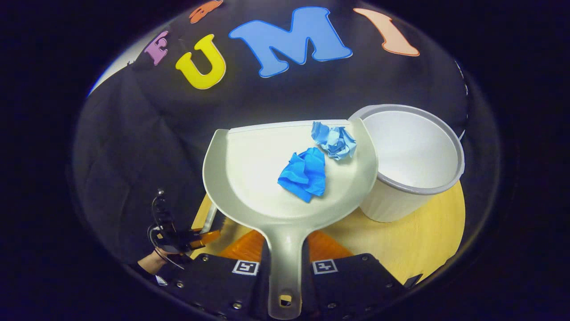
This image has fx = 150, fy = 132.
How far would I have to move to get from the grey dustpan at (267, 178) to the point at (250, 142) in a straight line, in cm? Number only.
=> 6.2
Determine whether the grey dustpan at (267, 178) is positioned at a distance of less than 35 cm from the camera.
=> Yes.
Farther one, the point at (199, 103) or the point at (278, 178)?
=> point at (199, 103)
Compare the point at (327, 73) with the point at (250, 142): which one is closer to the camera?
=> point at (250, 142)
